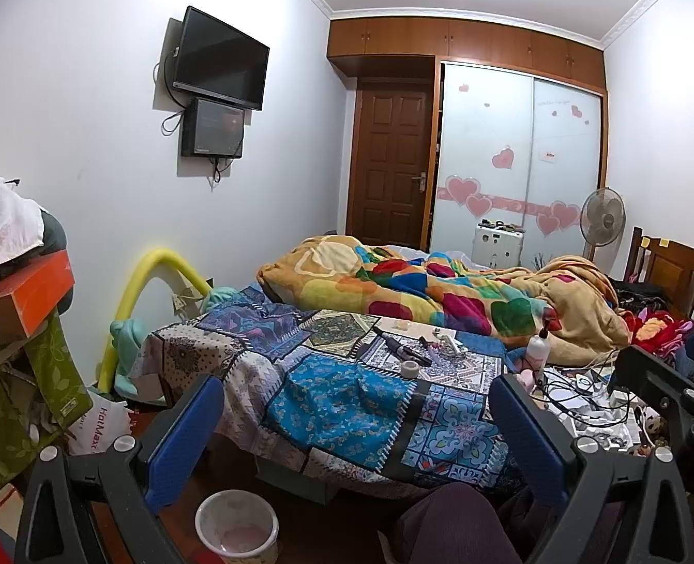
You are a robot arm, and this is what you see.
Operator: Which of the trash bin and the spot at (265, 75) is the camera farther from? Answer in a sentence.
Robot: Looking at the trash bin and the spot at (265, 75), the one further back is the spot at (265, 75).
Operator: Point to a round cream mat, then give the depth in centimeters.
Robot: No round cream mat in view, so I can't say.
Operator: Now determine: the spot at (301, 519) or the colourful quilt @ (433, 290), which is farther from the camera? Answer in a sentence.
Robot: Of the pair the spot at (301, 519) and the colourful quilt @ (433, 290), the one farther out is the colourful quilt @ (433, 290).
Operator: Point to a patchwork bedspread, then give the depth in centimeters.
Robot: (345, 409), 58.9 centimeters
